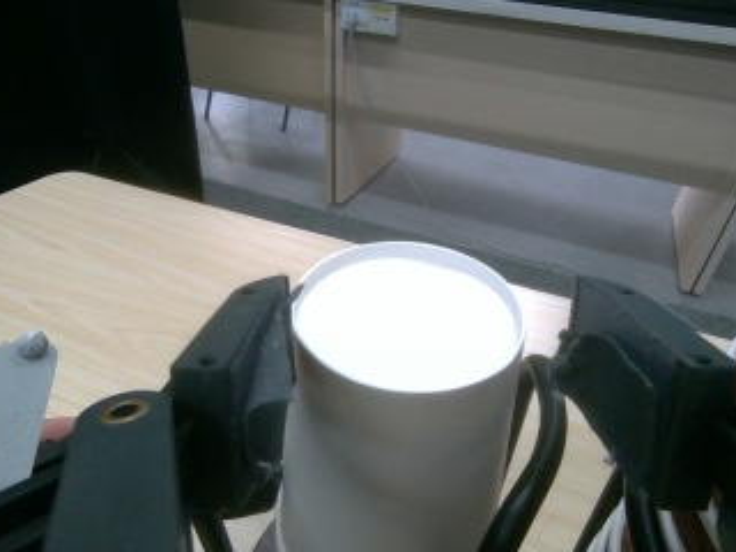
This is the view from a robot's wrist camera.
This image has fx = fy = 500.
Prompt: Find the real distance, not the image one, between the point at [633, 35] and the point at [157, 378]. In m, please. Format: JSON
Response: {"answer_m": 1.34}

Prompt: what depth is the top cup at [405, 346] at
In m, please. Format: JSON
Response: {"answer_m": 0.09}

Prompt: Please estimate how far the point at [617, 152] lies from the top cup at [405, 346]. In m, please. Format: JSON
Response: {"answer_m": 1.47}

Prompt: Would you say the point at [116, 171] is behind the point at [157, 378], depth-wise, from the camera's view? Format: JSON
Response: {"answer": true}

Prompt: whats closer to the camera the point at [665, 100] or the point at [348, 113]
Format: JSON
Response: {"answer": "point at [665, 100]"}

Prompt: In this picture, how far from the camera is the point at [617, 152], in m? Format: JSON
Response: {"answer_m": 1.35}

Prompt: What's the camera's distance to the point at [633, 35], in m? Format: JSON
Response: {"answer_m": 1.19}

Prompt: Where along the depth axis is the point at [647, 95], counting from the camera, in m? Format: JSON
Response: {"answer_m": 1.24}

